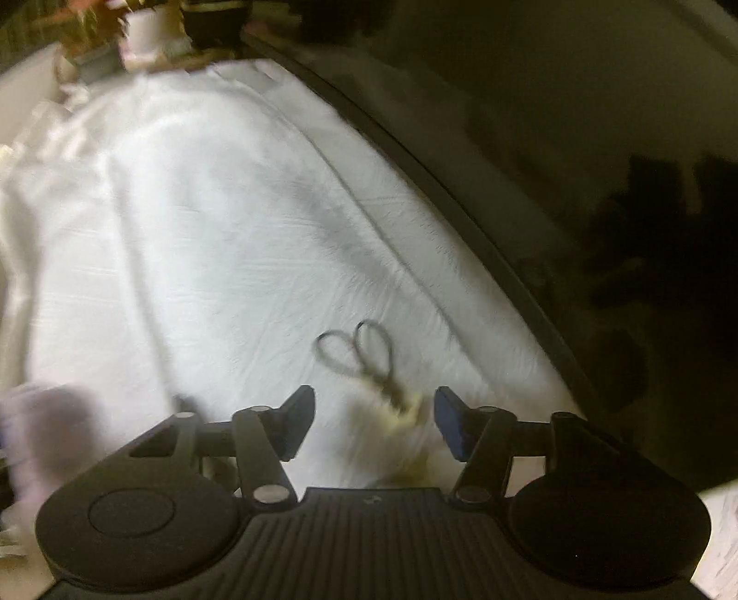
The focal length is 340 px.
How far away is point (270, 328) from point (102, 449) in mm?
175

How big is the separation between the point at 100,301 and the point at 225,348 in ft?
0.503

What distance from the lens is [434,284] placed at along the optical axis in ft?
0.858

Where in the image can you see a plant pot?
(147, 27)

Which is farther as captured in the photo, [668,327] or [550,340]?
[550,340]

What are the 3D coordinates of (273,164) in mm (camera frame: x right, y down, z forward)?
(-96, -144, 292)

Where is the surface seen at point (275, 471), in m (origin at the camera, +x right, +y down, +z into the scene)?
(-0.021, 0.032, 0.064)

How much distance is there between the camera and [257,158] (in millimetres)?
295

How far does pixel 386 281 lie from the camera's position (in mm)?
253

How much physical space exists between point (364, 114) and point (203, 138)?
0.612ft

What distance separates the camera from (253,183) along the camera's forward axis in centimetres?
28.4

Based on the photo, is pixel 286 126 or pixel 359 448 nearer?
pixel 359 448

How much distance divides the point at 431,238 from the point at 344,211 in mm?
76

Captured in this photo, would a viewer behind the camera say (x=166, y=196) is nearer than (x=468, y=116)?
No

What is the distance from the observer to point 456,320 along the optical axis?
250 mm

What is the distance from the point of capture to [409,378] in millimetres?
225

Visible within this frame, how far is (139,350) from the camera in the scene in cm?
23.5

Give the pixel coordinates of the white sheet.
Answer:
[207, 253]

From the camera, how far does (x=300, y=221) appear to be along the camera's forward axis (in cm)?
26.7
